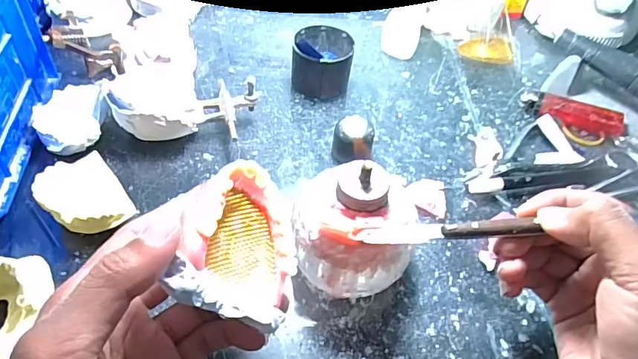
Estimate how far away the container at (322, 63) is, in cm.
39.2
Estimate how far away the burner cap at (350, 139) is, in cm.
34.2
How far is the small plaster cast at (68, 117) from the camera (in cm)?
32.9
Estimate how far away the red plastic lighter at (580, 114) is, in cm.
39.7
